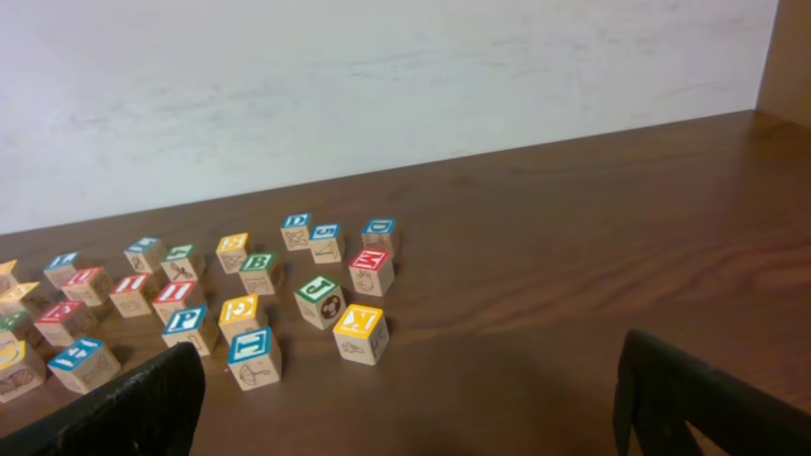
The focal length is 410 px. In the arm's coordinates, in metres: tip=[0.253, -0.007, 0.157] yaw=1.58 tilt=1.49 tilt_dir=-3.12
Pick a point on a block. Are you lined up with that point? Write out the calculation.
Block: at (361, 329)
Where the gripper would land if lowered vertically: below the picture
Error right in the picture ≈ -0.051 m
Error up in the picture ≈ 0.159 m
Picture right, in the arm's axes = (cos(yaw), sin(yaw)) = (cos(1.58), sin(1.58)) = (-0.009, 1.000)
Picture up, in the arm's axes = (-sin(yaw), cos(yaw)) = (-1.000, -0.009)
Move = error right * picture right + error up * picture up = -0.051 * (-0.009, 1.000) + 0.159 * (-1.000, -0.009) = (-0.159, -0.052) m
Goal = tip + move = (0.253, -0.007) + (-0.159, -0.052) = (0.094, -0.059) m
Length of the move = sqrt((-0.159)^2 + (-0.052)^2) = 0.167 m
Lined up (within 0.02 m)? 0.167 >= 0.02, so no
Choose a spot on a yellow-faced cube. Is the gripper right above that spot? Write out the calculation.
Yellow-faced cube: at (232, 248)
Where the gripper would land if lowered vertically: below the picture
Error right in the picture ≈ -0.201 m
Error up in the picture ≈ 0.298 m
Picture right, in the arm's axes = (cos(yaw), sin(yaw)) = (cos(1.58), sin(1.58)) = (-0.009, 1.000)
Picture up, in the arm's axes = (-sin(yaw), cos(yaw)) = (-1.000, -0.009)
Move = error right * picture right + error up * picture up = -0.201 * (-0.009, 1.000) + 0.298 * (-1.000, -0.009) = (-0.296, -0.204) m
Goal = tip + move = (0.253, -0.007) + (-0.296, -0.204) = (-0.043, -0.211) m
Length of the move = sqrt((-0.296)^2 + (-0.204)^2) = 0.359 m
Lined up (within 0.02 m)? 0.359 >= 0.02, so no
